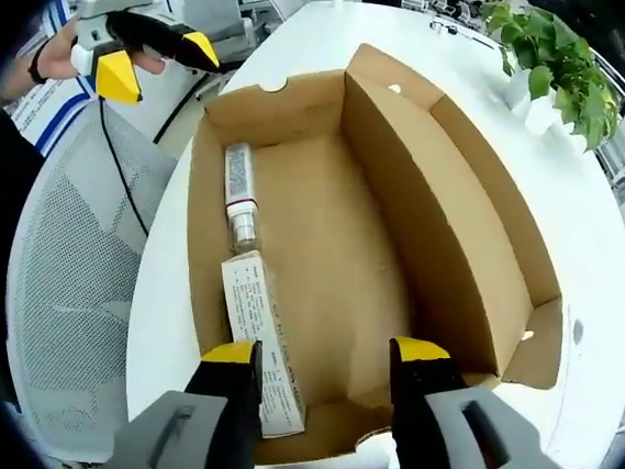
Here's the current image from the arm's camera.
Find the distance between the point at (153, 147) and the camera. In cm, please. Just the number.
25.0
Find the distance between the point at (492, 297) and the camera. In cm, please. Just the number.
10.8
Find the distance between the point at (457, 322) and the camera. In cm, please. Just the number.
12.3
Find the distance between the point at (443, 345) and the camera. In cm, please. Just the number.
13.8
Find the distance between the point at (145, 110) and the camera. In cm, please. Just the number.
124.6
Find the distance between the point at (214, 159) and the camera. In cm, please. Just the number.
20.5
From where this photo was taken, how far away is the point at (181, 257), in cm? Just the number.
21.9
